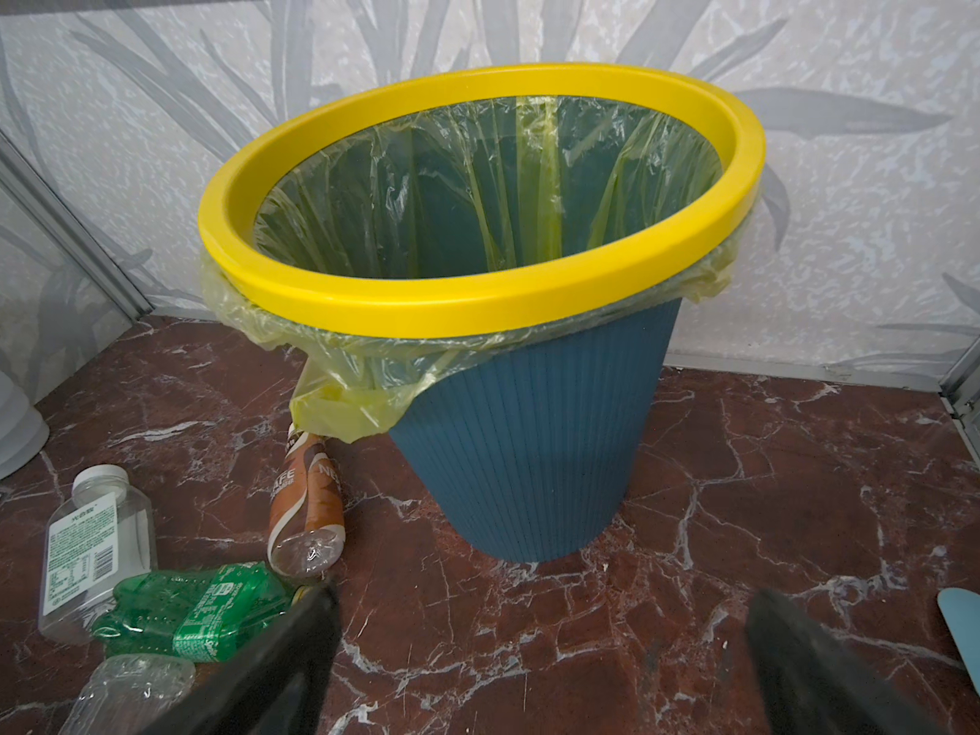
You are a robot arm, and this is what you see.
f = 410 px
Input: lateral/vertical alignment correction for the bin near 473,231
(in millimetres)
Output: 51 mm left; 26 mm up
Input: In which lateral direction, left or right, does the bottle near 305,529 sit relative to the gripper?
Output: left
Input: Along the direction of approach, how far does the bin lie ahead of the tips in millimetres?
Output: ~312 mm
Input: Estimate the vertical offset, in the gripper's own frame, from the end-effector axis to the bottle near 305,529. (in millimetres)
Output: 174 mm down
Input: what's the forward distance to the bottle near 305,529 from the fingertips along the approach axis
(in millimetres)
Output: ~189 mm
